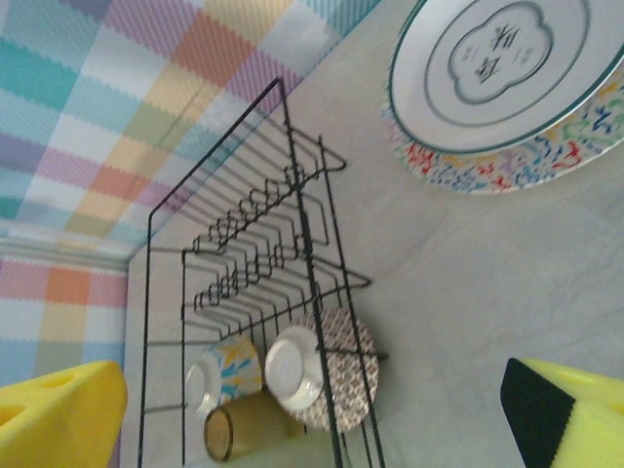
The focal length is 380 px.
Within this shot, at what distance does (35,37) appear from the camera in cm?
47.8

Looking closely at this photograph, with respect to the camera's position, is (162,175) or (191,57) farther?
(162,175)

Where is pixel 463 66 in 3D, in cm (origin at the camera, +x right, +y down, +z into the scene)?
(14.6, -15.8, 35.6)

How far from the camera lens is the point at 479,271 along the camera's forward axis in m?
0.32

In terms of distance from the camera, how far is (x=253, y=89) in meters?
0.60

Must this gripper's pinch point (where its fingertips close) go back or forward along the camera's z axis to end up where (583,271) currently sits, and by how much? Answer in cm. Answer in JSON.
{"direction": "forward", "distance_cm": 17.4}

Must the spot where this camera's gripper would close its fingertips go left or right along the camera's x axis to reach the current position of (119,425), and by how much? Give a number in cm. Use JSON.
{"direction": "left", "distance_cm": 4.7}

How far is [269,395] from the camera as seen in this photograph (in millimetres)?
399

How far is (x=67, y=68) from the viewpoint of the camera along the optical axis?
20.51 inches

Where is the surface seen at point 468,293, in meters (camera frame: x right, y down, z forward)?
(0.137, 0.050, 0.324)

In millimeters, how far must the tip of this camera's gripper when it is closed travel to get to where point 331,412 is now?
183

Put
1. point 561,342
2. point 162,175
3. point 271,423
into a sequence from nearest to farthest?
point 561,342 → point 271,423 → point 162,175

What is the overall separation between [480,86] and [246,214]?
1.169 ft

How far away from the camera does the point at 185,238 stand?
751 millimetres

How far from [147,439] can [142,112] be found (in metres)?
0.57

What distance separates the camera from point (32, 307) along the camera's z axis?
2.701 ft

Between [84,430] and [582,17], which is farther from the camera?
[582,17]

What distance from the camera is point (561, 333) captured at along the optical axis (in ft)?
0.88

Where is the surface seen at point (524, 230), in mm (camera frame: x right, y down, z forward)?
(172, -4, 302)

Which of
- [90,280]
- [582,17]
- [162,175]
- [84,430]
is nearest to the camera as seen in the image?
[84,430]

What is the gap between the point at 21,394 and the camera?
0.240 feet

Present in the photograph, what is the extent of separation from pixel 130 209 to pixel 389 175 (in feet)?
2.02

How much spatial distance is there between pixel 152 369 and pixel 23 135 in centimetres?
46.6

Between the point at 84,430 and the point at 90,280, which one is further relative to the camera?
the point at 90,280

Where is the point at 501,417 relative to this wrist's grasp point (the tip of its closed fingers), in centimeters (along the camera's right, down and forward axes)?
(14.4, 10.2, 19.3)

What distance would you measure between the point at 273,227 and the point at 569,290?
35.5 cm

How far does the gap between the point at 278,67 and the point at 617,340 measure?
51.9 cm
